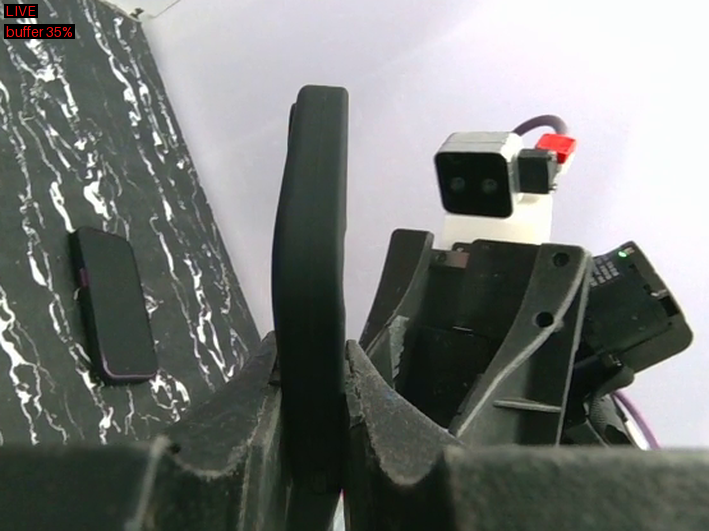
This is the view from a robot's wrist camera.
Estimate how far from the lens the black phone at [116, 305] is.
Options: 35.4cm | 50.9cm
50.9cm
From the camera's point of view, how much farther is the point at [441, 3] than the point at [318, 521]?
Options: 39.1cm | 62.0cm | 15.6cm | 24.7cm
62.0cm
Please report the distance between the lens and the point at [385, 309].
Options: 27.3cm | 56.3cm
27.3cm
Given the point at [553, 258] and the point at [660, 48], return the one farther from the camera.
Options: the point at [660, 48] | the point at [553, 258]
the point at [660, 48]
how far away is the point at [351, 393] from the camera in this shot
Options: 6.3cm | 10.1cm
10.1cm
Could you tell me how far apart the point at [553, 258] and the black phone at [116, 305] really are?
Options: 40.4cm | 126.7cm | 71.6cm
40.4cm
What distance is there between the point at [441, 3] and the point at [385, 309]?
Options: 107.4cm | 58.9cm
58.9cm
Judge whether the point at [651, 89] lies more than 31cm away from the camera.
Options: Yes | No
Yes
